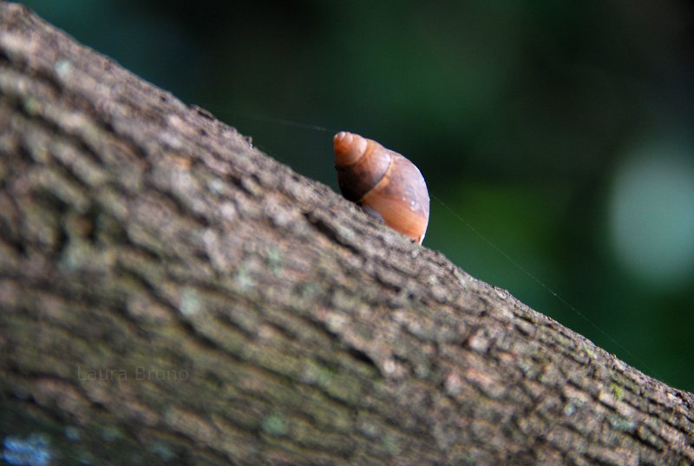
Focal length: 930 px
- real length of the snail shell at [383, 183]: 0.02 m
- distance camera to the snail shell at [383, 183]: 0.16 m
